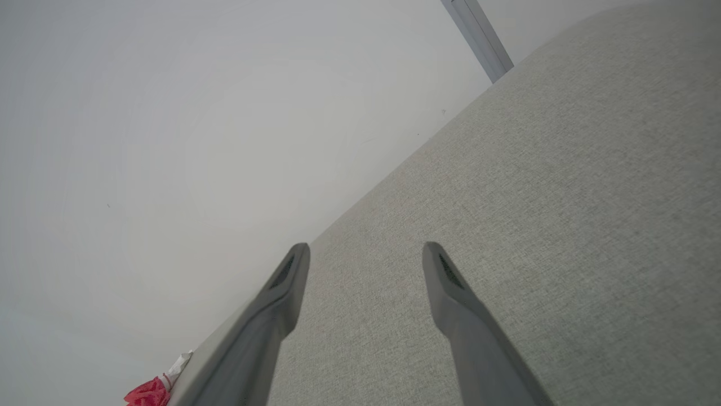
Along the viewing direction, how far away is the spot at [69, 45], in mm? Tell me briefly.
The estimated depth of the spot at [69, 45] from the camera is 455 millimetres.

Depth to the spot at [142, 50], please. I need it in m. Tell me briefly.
From where the picture was taken, the spot at [142, 50] is about 0.469 metres away.

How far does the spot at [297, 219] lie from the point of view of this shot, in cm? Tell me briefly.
The distance between the lens and the spot at [297, 219] is 66.3 centimetres.

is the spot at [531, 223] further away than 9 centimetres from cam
Yes

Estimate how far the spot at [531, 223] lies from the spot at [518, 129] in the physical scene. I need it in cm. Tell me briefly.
The 3D distance between the spot at [518, 129] and the spot at [531, 223] comes to 12.1 centimetres.

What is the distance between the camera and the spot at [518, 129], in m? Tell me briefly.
Looking through the camera, the spot at [518, 129] is about 0.273 metres away.

